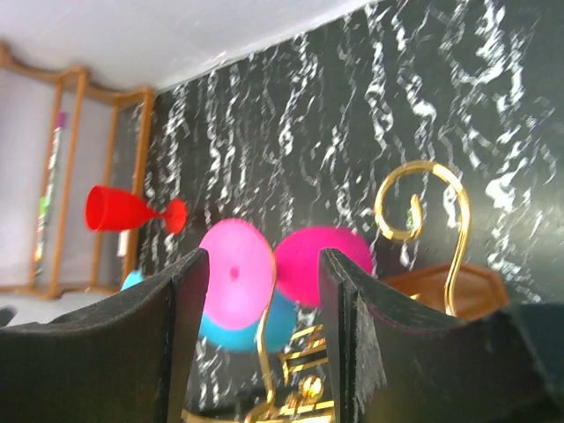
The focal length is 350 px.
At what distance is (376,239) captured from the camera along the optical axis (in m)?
0.464

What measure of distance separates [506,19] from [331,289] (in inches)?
17.27

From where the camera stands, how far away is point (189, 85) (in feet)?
2.436

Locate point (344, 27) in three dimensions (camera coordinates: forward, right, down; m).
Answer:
(0.523, 0.093, -0.284)

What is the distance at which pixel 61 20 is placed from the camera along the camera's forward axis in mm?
597

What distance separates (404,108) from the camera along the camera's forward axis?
1.499 ft

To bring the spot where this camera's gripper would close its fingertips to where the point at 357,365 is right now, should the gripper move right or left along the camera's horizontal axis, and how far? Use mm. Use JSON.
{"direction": "right", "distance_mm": 28}

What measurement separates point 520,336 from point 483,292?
394 mm

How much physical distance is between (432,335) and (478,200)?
0.404 meters

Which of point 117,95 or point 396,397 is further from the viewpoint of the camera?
point 117,95

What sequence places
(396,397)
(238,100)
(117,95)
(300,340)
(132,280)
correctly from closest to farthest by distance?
(396,397) → (132,280) → (300,340) → (238,100) → (117,95)

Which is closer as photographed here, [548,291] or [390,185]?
[548,291]

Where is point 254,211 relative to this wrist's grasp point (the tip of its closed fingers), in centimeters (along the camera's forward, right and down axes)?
(44.9, -4.1, -2.3)

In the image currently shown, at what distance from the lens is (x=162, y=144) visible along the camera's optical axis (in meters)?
0.782

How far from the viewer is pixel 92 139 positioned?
0.878m

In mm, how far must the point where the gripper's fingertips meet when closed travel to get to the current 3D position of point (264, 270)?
80

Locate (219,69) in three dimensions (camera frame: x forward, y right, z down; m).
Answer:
(0.686, -0.125, -0.289)

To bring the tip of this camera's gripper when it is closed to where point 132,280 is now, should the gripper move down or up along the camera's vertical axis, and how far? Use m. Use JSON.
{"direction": "down", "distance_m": 0.044}

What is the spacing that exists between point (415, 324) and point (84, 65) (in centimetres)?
88.1

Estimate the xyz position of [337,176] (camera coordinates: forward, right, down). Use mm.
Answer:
(507, 81, -56)

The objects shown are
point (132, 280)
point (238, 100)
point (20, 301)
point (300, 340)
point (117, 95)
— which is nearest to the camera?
point (132, 280)

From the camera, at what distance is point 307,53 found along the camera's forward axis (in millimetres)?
560

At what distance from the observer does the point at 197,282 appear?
0.133m

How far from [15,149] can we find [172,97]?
1.190 feet

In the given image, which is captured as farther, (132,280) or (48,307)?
(48,307)

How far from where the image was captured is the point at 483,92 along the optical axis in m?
0.402

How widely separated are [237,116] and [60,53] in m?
0.397
